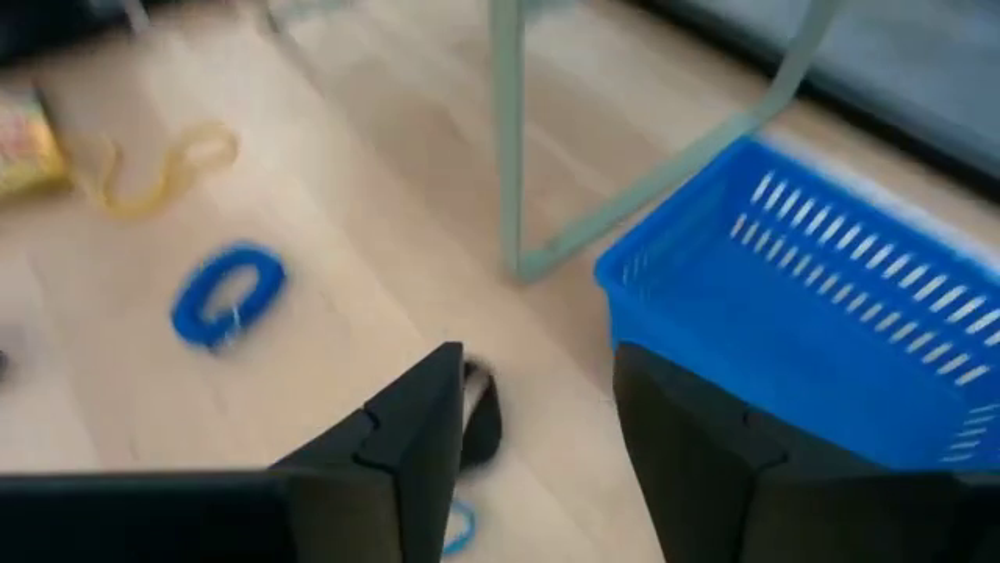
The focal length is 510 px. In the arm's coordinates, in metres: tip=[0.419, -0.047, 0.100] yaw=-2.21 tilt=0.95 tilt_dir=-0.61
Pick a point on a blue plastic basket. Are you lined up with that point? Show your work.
Blue plastic basket: pixel (775, 286)
Spot straight below the gripper: (537, 486)
Offset right in the image: about 0.122 m
Offset up in the image: about 0.092 m
Image right, in the arm's axes = (cos(yaw), sin(yaw)) = (cos(-2.21), sin(-2.21)) = (-0.597, -0.803)
Image up, in the arm's axes = (-sin(yaw), cos(yaw)) = (0.803, -0.597)
Move = offset right * image right + offset up * image up = 0.122 * (-0.597, -0.803) + 0.092 * (0.803, -0.597) = (0.001, -0.153) m
Target = tip + move = (0.419, -0.047) + (0.001, -0.153) = (0.420, -0.200) m
Distance to move = sqrt(0.001^2 + (-0.153)^2) = 0.153 m
Lined up (within 0.02 m)? 0.153 >= 0.02, so no
